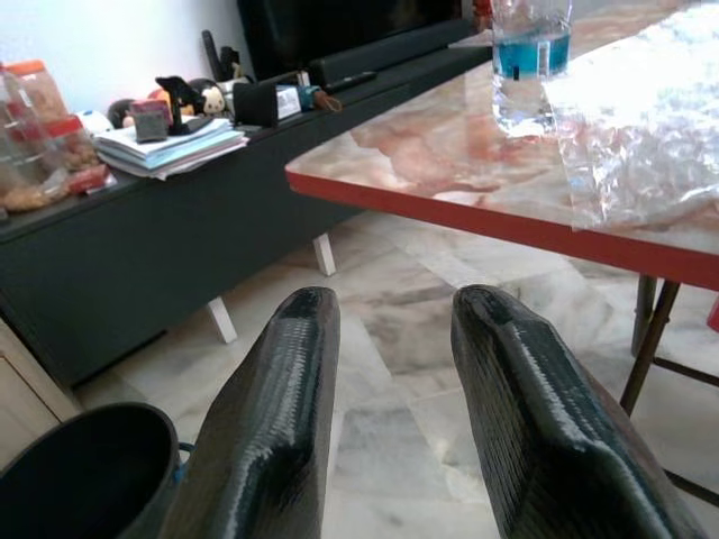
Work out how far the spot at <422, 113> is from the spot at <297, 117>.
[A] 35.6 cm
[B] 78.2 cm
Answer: B
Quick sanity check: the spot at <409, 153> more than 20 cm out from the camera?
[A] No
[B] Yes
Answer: B
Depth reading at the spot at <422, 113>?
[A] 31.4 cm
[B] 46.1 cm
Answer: B
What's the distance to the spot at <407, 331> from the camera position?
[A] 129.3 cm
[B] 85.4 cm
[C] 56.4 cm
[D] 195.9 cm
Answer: A
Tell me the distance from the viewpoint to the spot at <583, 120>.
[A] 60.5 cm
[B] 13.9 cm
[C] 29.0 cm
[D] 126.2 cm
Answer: C
